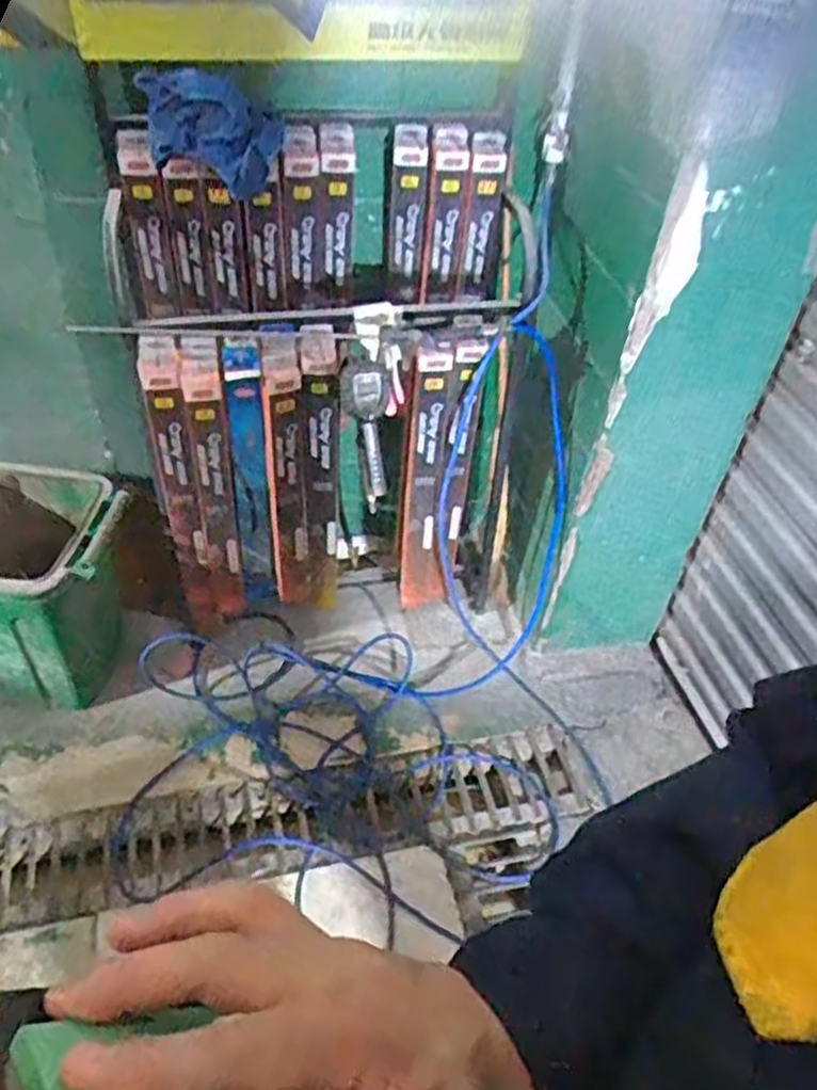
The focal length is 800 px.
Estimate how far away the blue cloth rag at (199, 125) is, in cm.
130.5
